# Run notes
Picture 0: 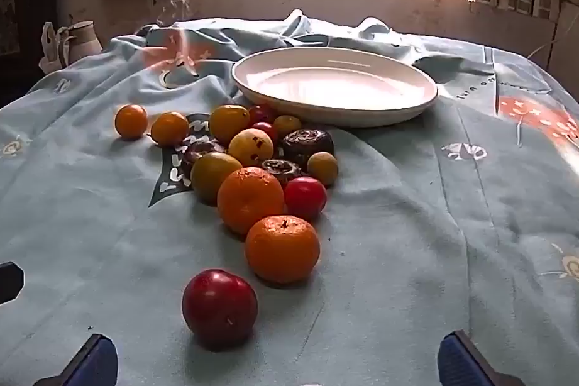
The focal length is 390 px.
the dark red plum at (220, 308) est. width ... 3.9 cm.
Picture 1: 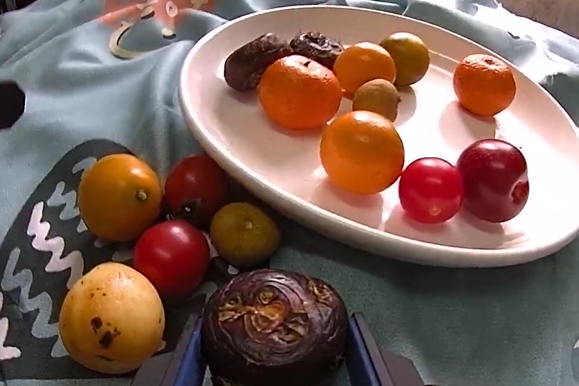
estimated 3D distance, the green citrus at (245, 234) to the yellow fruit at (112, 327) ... 6.0 cm.
